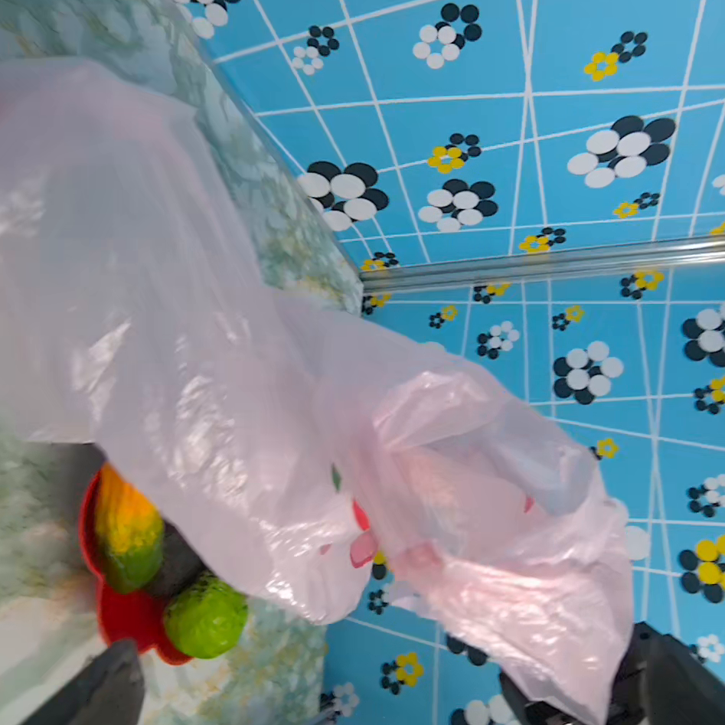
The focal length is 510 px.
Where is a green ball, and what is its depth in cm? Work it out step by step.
Position in the image: (202, 612)
Edges: (174, 597), (238, 641)
Span in the image = sqrt((238 - 174)**2 + (641 - 597)**2) = 78 px
Physical span ~ 6.8 cm
Depth = focal length * physical span / span in the image = 510 * 6.8 / 78 = 44.5 cm
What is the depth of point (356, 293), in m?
1.033
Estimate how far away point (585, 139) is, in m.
0.718
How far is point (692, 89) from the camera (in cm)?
63.6
